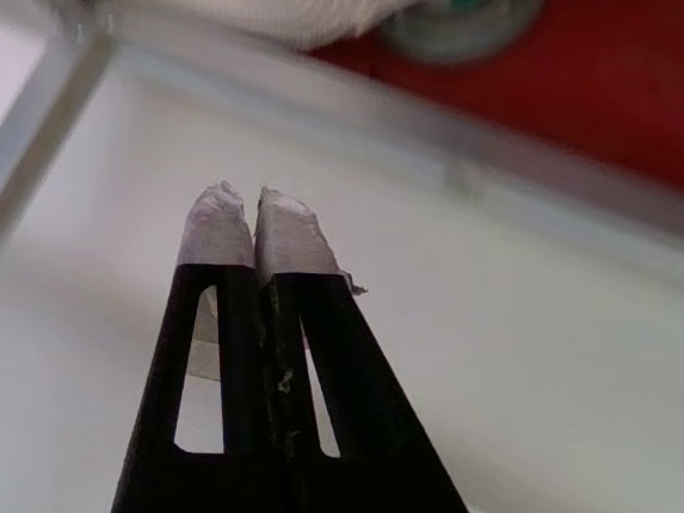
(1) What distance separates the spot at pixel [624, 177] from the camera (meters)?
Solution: 0.430 meters
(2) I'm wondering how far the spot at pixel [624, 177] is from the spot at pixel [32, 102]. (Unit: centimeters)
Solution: 33.3 centimeters
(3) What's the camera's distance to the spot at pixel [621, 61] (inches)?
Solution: 18.1 inches
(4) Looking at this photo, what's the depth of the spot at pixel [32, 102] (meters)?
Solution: 0.446 meters
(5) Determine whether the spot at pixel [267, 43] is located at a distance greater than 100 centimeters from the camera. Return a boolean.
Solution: false
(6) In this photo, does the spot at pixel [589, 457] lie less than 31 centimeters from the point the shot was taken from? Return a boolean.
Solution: false
